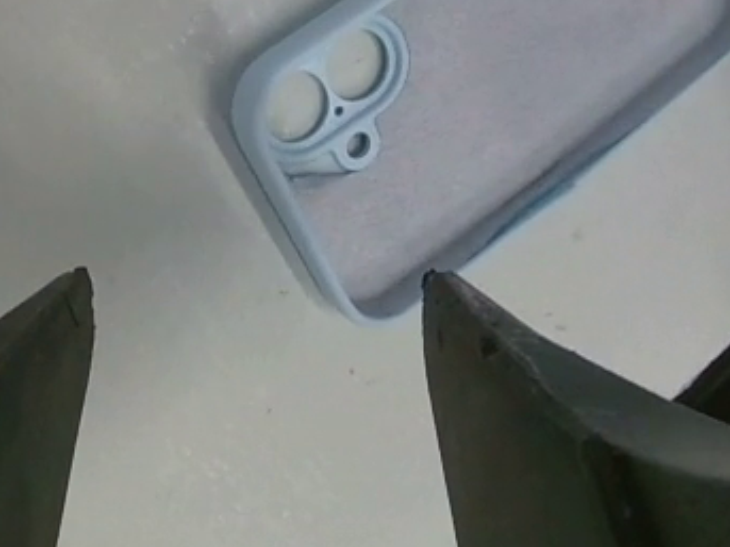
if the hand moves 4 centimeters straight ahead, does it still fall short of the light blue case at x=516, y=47 Yes.
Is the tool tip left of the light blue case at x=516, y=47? Yes.
